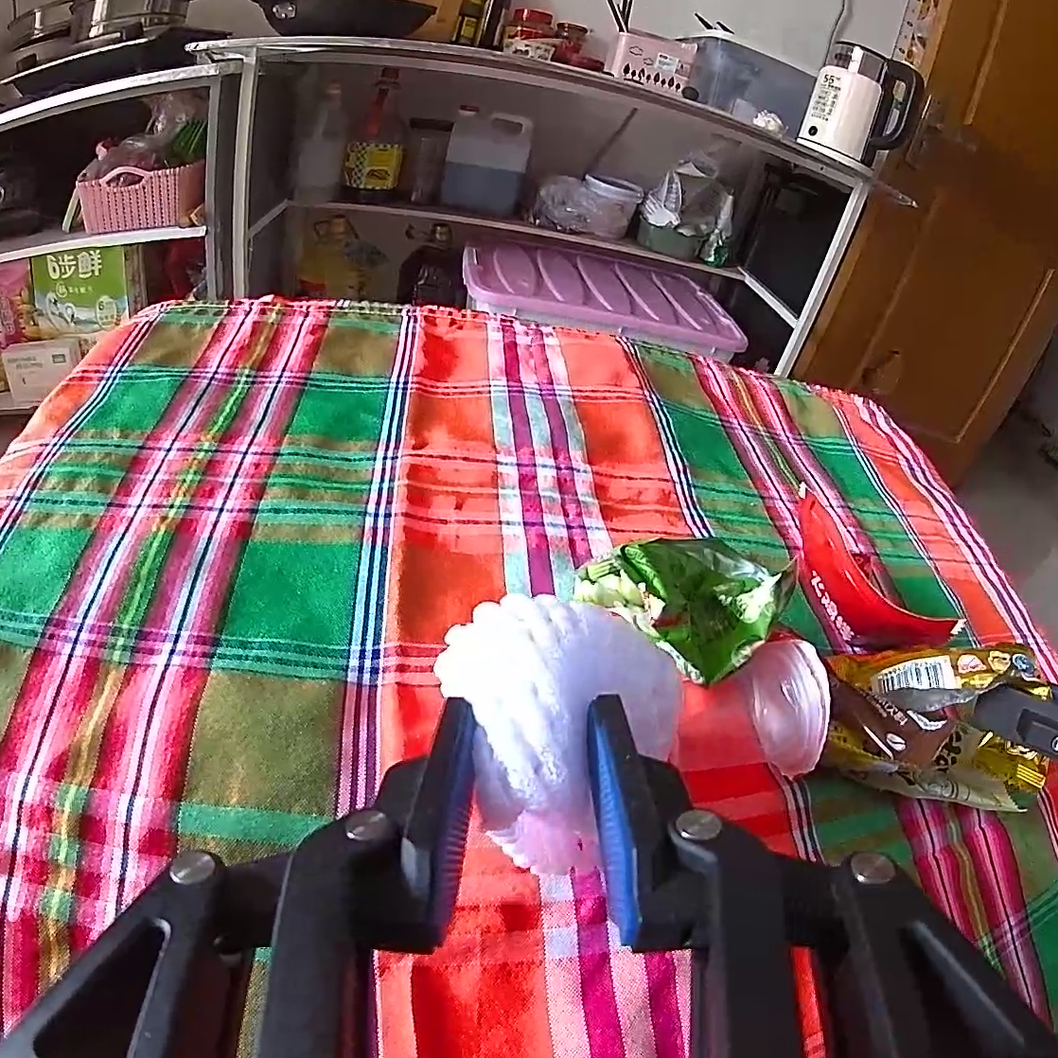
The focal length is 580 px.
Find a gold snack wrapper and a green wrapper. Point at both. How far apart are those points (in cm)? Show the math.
Gold snack wrapper: pixel (976, 768), depth ≈ 16.0 cm
Green wrapper: pixel (697, 597), depth ≈ 15.5 cm
Difference in the image plane ≈ 13.8 cm
Depth difference = 16.0 - 15.5 = 0.5 cm
Straight-line distance = √(difference in the image plane² + depth difference²) = √(13.8² + 0.5²) = 13.8 cm
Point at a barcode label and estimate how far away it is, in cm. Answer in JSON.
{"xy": [918, 674], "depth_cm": 16.2}
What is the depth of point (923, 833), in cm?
16.1
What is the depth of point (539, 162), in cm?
103.0
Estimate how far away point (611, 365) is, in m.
0.315
